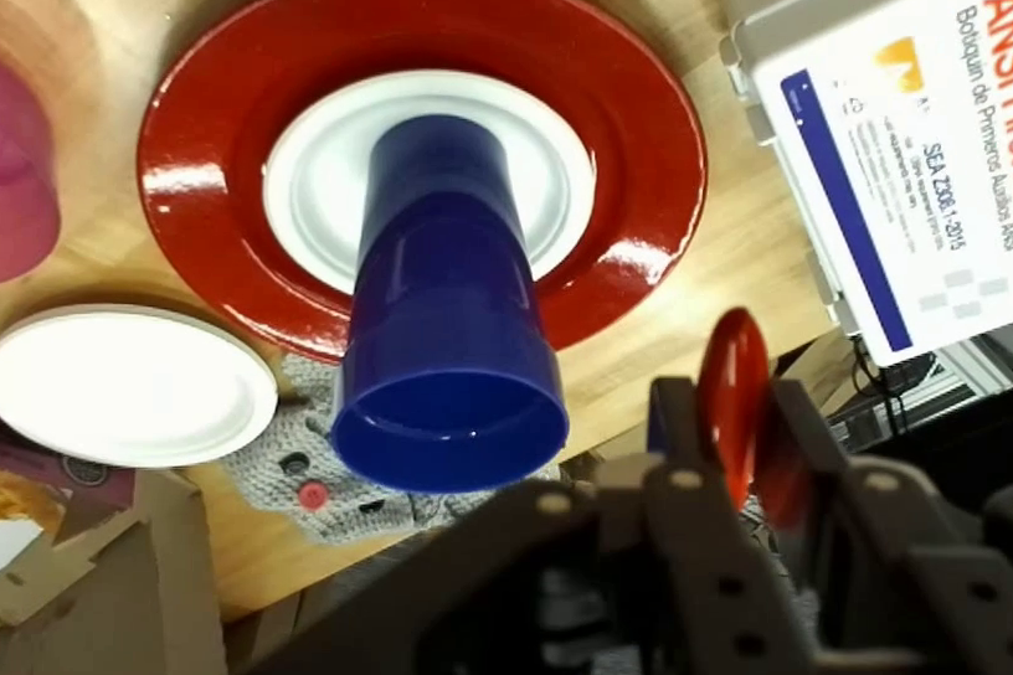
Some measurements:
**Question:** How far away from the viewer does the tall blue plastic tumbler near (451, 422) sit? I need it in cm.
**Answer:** 38.4 cm or so.

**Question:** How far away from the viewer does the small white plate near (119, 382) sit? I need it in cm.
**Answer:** 52.0 cm or so.

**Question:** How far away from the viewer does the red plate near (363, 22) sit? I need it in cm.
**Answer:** 34.7 cm or so.

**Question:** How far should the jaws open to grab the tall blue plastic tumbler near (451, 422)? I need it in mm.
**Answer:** 73 mm

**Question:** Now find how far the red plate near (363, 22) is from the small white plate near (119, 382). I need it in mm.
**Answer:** Roughly 287 mm in a straight line.

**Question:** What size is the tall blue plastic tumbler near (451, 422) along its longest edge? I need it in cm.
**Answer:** close to 15.8 cm

